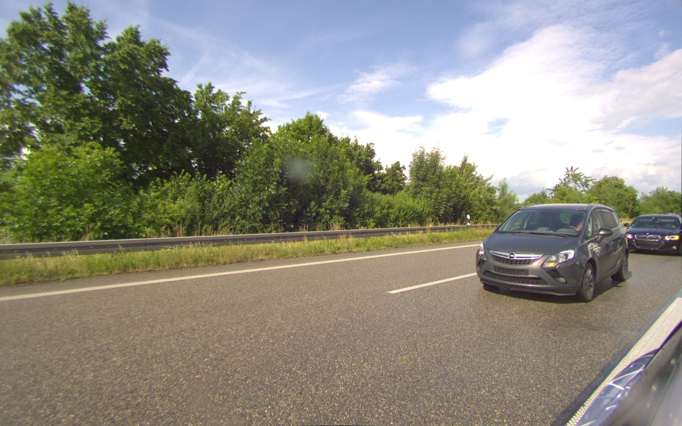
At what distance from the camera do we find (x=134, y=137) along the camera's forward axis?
1568 centimetres

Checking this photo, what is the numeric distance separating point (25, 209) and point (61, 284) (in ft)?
13.1

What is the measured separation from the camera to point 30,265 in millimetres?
7388

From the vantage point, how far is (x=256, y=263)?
32.4 ft

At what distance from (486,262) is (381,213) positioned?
12919mm

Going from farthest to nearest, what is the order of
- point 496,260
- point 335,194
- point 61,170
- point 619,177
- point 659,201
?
point 659,201 > point 619,177 > point 335,194 > point 61,170 > point 496,260

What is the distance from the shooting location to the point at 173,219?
12.5 meters

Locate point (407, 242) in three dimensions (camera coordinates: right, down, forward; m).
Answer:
(3.11, 1.42, 15.31)

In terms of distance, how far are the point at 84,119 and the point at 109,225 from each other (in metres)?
5.71

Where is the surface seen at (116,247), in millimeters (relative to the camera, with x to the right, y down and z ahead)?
(-5447, 921, 8726)

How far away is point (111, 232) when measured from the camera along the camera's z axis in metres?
10.6

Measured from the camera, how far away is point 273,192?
14.6m

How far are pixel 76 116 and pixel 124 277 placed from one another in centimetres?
922

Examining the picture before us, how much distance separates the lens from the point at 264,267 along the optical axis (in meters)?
9.07

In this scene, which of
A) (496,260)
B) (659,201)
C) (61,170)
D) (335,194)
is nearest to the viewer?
(496,260)

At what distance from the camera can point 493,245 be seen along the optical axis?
6396mm

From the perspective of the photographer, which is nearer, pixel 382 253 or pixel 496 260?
pixel 496 260

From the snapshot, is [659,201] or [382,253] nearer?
[382,253]

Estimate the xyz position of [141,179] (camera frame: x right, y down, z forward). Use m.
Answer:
(-10.09, -1.50, 18.27)

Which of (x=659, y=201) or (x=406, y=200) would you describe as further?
(x=659, y=201)

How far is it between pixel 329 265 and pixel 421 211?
1300cm

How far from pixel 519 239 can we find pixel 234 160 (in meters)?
15.3

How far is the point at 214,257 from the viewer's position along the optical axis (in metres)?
9.79
